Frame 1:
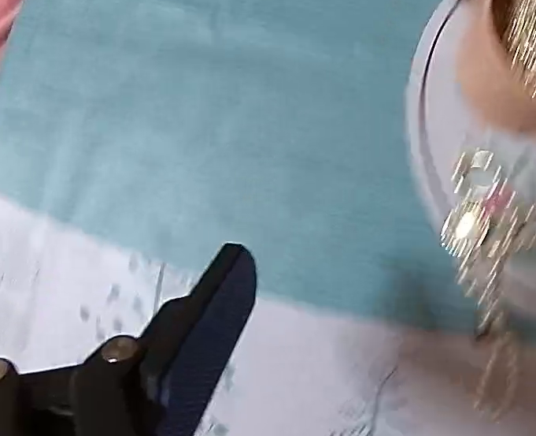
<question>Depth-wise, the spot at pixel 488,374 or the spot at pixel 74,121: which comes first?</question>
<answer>spot at pixel 488,374</answer>
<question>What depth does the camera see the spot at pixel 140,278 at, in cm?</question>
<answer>21.9</answer>
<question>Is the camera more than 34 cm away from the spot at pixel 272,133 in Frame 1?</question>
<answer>nope</answer>
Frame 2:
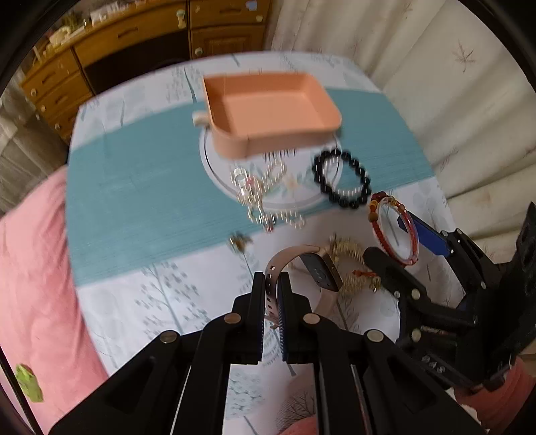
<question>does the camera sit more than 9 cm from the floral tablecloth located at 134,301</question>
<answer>yep</answer>
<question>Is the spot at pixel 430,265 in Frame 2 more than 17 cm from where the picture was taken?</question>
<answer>yep</answer>
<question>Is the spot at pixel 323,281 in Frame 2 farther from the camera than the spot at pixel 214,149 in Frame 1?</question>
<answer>nope</answer>
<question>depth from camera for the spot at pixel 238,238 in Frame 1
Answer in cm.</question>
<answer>21.3</answer>
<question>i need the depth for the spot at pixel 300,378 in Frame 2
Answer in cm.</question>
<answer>20.1</answer>
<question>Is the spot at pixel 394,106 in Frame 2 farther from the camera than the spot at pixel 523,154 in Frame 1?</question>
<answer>yep</answer>
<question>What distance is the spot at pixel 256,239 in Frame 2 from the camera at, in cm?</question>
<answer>23.3</answer>
